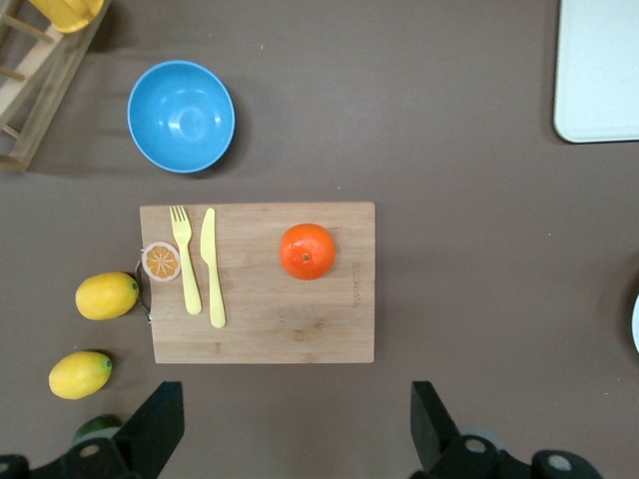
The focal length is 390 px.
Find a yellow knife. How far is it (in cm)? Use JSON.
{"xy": [207, 239], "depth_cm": 54.6}
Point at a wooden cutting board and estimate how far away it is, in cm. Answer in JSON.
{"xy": [285, 318], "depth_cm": 56.8}
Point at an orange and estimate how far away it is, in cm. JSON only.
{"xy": [307, 246], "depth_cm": 49.3}
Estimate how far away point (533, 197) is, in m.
0.543
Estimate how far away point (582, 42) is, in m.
0.505
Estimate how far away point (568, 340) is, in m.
0.578
